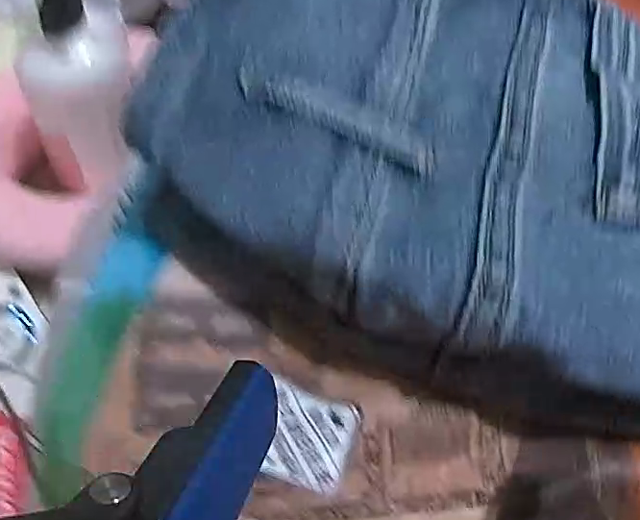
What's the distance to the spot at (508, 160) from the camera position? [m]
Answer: 0.159 m
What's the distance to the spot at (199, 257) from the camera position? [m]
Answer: 0.170 m
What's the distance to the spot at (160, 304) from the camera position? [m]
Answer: 0.163 m
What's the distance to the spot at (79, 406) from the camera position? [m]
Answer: 0.155 m
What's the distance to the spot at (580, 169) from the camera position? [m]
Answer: 0.162 m
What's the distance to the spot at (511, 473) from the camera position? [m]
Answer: 0.148 m
